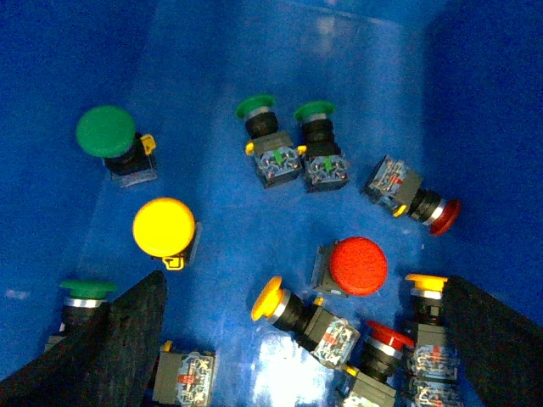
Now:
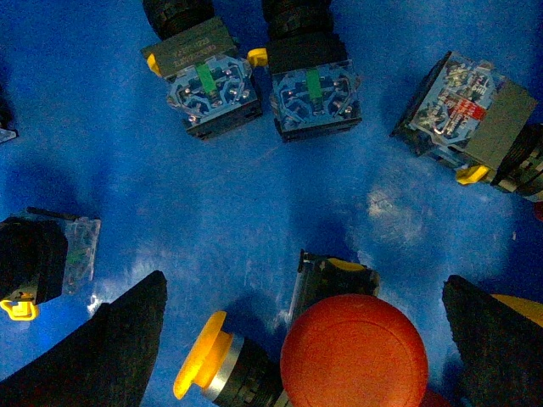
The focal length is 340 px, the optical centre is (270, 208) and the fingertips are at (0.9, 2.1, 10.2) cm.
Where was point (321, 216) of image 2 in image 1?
[326, 231]
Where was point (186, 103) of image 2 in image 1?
[267, 167]
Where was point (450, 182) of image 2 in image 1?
[390, 218]
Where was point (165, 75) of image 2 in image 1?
[258, 152]
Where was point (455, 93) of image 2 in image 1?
[389, 172]
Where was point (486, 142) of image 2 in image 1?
[404, 194]
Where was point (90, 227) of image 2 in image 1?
[200, 228]
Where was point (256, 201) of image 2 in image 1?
[292, 222]
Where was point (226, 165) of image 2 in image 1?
[277, 202]
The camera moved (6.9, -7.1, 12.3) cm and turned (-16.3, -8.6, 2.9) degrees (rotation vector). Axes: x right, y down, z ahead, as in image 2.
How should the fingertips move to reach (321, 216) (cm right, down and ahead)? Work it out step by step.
Match in image 1: (326, 231)
Lens distortion: small
Without the rotation = (326, 231) rotated by (16.3, 8.6, -2.9) degrees = (381, 127)
Shift in y = 127 - 216 = -89 px
Pixels from centre = 127 - 208 = -81 px
Depth = (focal length * move down - pixels from centre * move ahead) / shift = (340 * (-7.1) - (-81) * 12.3) / (-89) = (-2414 - (-996.3)) / (-89) = -1417.7 / (-89) = 15.9 cm
Right of the camera = (x - centre x) * depth / focal length = (321 - 270) * 15.9 / 340 = 2.4 cm
Down from the camera = (y - centre y) * depth / focal length = (216 - 208) * 15.9 / 340 = 0.4 cm
Offset = (right, down, depth) - fingertips = (2.4, 0.4, 15.9) - (0.9, 2.1, 10.2) = (1.5, -1.7, 5.7) cm
Would closing now pinch that exact spot? no
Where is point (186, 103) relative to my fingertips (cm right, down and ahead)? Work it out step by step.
Match in image 1: (267, 167)
Lens distortion: small
Without the rotation = (267, 167) rotated by (16.3, 8.6, -2.9) degrees = (316, 60)
Shift in x = 316 - 186 = 130 px
Pixels from centre = 316 - 270 = 46 px
Depth = (focal length * move right - pixels from centre * move ahead) / shift = (340 * 6.9 - 46 * 12.3) / 130 = (2346 - 565.8) / 130 = 1780.2 / 130 = 13.7 cm
Right of the camera = (x - centre x) * depth / focal length = (186 - 270) * 13.7 / 340 = -3.4 cm
Down from the camera = (y - centre y) * depth / focal length = (103 - 208) * 13.7 / 340 = -4.2 cm
Offset = (right, down, depth) - fingertips = (-3.4, -4.2, 13.7) - (0.9, 2.1, 10.2) = (-4.3, -6.3, 3.5) cm
Would closing now pinch that exact spot? no
